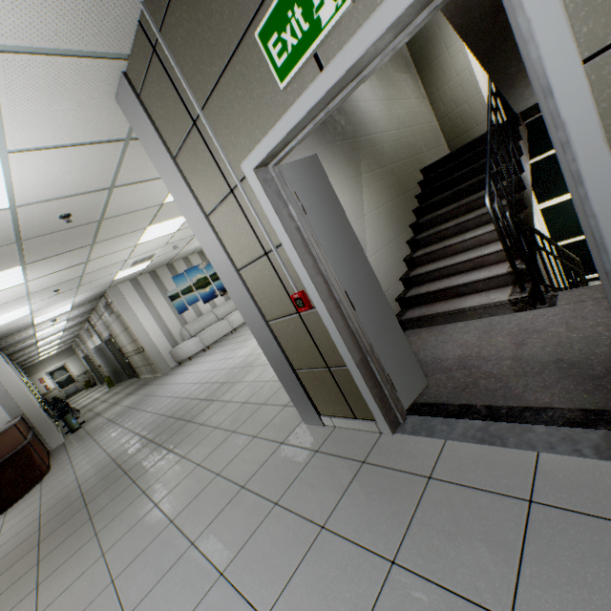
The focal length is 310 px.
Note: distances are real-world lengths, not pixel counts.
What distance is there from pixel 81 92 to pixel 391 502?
351 cm

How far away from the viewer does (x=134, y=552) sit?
2.51m

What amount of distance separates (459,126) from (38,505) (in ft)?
32.9

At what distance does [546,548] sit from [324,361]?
1540mm

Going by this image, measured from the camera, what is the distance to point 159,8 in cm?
182

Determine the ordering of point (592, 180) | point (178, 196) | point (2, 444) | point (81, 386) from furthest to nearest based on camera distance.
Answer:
1. point (81, 386)
2. point (2, 444)
3. point (178, 196)
4. point (592, 180)

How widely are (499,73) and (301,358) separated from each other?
4.04 m

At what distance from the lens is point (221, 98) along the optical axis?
6.05 feet

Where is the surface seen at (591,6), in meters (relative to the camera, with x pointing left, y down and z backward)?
(-0.81, -0.85, -0.87)

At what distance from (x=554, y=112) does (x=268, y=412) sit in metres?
3.51

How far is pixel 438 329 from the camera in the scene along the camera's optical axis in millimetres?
3453

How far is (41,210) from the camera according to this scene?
3486 mm

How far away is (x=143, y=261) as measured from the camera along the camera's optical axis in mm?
8250

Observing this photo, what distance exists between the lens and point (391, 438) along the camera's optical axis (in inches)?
88.4

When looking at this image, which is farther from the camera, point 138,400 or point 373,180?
point 138,400

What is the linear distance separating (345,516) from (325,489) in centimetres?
30

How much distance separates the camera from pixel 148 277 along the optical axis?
34.5 ft

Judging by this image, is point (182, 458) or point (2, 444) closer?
point (182, 458)

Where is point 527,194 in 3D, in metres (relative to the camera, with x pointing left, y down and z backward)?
(-2.68, -1.34, -3.69)

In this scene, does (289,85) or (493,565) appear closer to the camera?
(493,565)

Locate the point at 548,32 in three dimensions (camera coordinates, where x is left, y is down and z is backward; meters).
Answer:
(-0.74, -0.82, -0.92)

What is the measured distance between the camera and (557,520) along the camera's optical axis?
131cm

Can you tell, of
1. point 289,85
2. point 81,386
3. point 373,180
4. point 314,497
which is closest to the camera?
point 289,85
